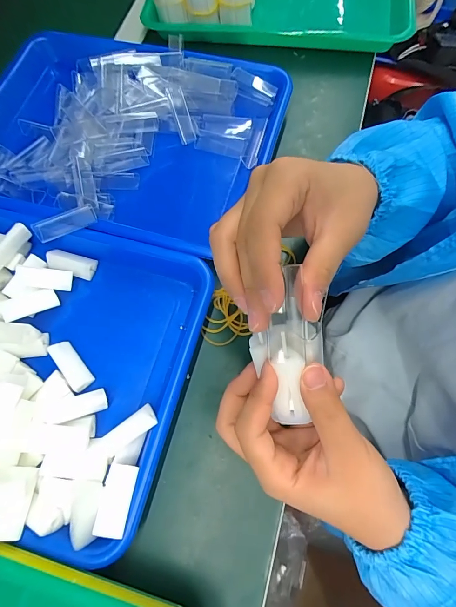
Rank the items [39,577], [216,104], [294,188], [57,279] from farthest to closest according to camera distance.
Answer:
[216,104], [57,279], [39,577], [294,188]

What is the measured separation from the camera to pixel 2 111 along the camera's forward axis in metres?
0.436

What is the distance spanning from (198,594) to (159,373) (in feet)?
0.539

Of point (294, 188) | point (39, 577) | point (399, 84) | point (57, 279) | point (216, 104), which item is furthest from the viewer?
point (399, 84)

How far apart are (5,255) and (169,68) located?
0.261m

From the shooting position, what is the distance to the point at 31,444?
0.843 feet

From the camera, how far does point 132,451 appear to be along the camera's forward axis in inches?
10.62

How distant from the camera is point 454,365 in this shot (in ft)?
0.843

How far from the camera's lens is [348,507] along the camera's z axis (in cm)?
19.0

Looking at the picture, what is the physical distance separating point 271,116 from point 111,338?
0.948ft

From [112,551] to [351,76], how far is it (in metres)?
0.537

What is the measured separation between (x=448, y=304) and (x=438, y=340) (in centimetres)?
3.2

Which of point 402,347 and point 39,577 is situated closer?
point 39,577

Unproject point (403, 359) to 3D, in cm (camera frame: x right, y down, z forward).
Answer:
(17.2, 5.5, 33.6)

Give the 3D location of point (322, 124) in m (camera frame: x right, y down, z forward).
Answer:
(0.109, -0.206, 0.396)

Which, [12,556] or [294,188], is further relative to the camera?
[12,556]

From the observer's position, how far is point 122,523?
0.785 feet

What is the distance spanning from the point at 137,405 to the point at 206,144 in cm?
28.2

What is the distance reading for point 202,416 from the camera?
0.964 feet

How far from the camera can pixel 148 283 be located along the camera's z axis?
1.099 ft

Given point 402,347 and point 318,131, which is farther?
point 318,131

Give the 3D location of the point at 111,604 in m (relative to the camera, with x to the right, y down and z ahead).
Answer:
(-0.073, 0.189, 0.216)

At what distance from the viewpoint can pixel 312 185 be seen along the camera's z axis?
7.46 inches
